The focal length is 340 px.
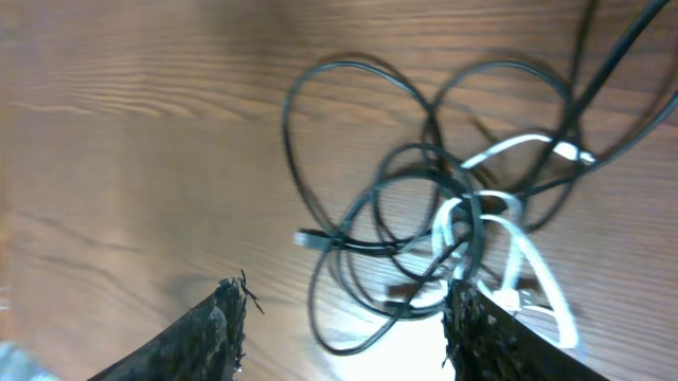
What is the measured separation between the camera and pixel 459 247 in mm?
263

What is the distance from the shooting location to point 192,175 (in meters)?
0.41

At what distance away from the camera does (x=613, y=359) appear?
22.6 cm

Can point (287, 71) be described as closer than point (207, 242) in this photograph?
Yes

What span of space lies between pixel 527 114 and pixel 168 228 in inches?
16.13

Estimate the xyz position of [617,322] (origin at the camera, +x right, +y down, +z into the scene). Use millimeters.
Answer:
(186, 89, 225)

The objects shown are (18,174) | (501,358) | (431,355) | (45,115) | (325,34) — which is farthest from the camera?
(18,174)

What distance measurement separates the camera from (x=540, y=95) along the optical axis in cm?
24.3

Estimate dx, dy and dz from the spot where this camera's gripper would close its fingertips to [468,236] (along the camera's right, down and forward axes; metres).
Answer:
(0.099, 0.001, 0.160)

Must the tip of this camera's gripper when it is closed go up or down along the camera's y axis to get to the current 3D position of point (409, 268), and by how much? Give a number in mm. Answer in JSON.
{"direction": "down", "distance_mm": 33}

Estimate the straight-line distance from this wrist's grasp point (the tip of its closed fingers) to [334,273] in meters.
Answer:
0.23

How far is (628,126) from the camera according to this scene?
0.22m

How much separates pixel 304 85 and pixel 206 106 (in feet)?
0.45

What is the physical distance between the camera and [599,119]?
22.8cm

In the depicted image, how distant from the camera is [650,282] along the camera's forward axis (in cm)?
21.7

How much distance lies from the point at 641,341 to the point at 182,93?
481 mm

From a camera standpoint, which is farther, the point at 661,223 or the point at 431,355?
the point at 431,355

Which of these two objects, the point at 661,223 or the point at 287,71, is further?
the point at 287,71

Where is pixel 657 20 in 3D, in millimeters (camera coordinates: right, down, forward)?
(201, -105, 214)

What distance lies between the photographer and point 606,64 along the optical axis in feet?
0.74

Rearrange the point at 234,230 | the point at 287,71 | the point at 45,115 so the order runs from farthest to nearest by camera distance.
the point at 45,115 → the point at 234,230 → the point at 287,71

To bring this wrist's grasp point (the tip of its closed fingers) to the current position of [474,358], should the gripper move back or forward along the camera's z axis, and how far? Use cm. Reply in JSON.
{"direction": "back", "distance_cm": 1.7}

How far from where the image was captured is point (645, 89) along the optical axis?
21.7cm

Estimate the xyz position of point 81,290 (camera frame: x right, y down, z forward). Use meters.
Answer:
(-0.401, 0.161, 0.536)

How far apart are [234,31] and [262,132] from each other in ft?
0.40

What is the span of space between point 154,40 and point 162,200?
207mm

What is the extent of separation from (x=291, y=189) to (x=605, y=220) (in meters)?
0.25
